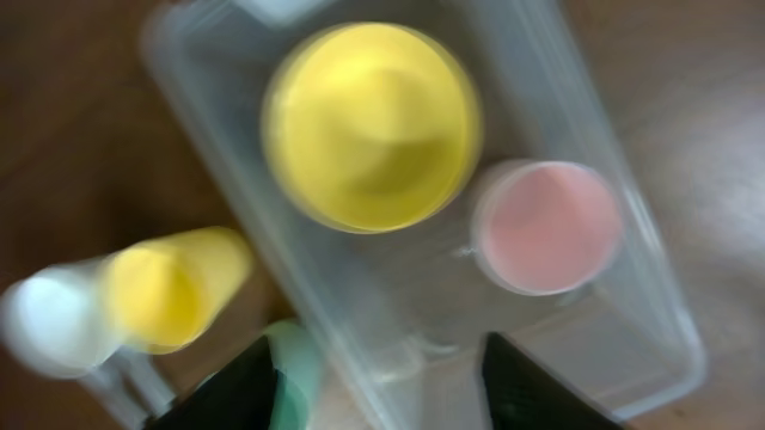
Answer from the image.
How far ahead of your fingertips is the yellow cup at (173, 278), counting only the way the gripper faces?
about 14.4 centimeters

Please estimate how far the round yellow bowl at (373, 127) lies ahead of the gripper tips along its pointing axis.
about 20.1 centimeters

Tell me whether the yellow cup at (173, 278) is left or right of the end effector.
left

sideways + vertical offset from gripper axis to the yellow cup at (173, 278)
14.1 centimeters to the left, 8.1 centimeters down

